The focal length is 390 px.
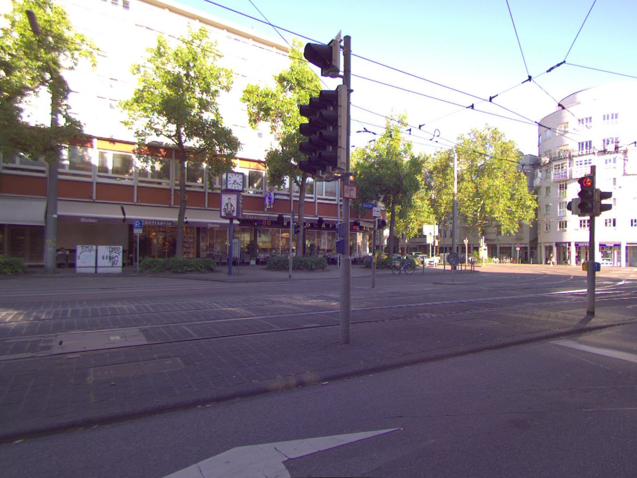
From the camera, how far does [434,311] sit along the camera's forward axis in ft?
27.5

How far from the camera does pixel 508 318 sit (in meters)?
7.50

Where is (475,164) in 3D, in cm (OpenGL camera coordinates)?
(2865, 1294, -7002)

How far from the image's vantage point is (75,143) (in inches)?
970

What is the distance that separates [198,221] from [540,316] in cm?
2218

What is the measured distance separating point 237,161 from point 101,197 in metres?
9.17

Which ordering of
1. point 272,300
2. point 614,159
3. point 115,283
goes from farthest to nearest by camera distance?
point 614,159, point 115,283, point 272,300

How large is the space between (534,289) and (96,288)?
14.7 metres

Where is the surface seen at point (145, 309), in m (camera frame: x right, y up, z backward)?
(-3.54, -1.39, -8.22)

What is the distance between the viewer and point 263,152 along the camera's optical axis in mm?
25736

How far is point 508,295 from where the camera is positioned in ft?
36.8

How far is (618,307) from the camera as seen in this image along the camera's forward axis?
944 cm

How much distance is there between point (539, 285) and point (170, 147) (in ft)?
77.0

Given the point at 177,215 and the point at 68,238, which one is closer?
the point at 177,215

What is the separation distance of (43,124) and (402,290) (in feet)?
57.3

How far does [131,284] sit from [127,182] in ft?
42.0

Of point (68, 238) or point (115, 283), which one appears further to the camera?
point (68, 238)

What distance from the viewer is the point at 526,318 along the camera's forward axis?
7421 mm

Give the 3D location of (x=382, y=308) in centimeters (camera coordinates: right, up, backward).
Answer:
(141, -148, -856)

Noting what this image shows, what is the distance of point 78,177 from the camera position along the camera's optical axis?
80.2 ft

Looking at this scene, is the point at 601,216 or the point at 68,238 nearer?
the point at 68,238

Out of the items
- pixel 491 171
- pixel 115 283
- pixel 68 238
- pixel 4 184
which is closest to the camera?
pixel 115 283

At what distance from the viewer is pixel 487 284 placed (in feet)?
49.6
